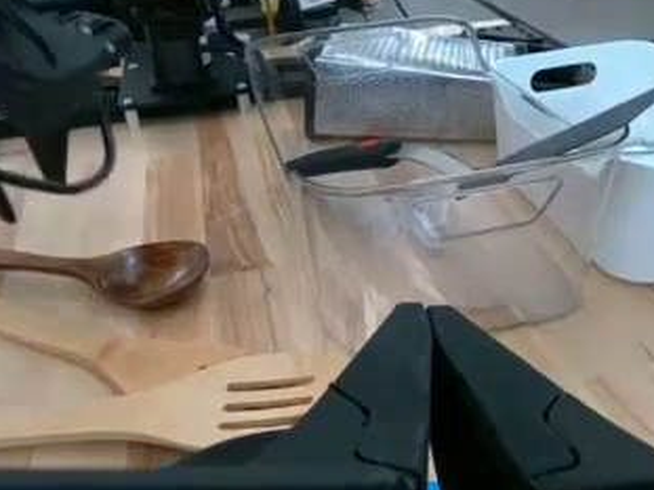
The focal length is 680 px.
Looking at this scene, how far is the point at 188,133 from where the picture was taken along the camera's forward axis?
634 mm

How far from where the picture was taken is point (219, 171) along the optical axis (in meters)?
0.56

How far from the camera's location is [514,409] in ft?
0.23

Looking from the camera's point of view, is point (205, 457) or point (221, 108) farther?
point (221, 108)

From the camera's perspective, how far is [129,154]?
60.4cm

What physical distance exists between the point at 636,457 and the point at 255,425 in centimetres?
26.5

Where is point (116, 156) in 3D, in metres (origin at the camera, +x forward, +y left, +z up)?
(0.603, 0.182, 0.078)

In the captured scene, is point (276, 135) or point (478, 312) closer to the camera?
point (478, 312)

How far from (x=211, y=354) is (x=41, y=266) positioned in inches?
5.85

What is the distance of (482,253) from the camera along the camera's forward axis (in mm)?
343

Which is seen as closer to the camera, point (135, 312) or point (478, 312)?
point (478, 312)

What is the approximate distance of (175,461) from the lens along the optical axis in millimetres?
316

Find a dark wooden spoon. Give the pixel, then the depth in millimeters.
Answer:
(137, 272), 432 millimeters

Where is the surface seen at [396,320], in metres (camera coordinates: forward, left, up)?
(0.097, -0.010, -0.011)

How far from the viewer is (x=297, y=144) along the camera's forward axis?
0.60 meters

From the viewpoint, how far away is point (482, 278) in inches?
14.22

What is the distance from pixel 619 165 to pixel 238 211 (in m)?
0.27

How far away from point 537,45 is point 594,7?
11.922ft
